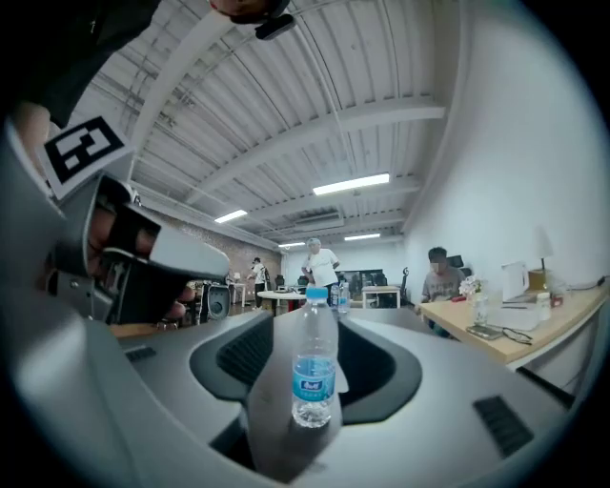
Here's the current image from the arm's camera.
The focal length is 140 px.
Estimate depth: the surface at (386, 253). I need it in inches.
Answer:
198.4 in from the camera.
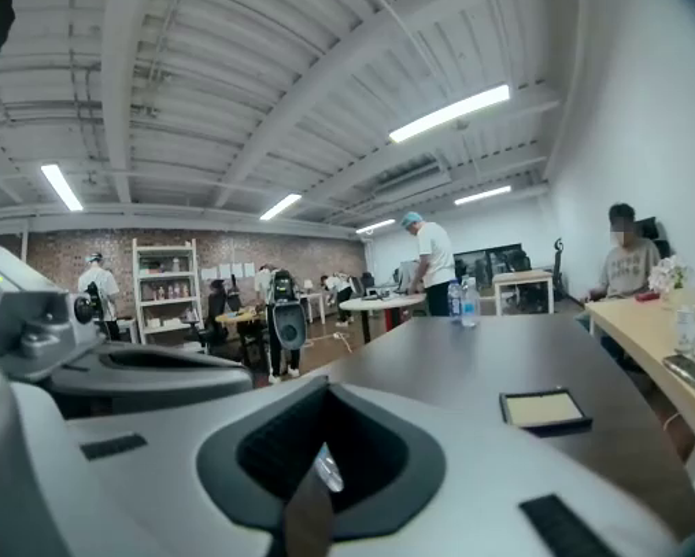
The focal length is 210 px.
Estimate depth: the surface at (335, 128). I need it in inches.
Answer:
95.1 in from the camera.
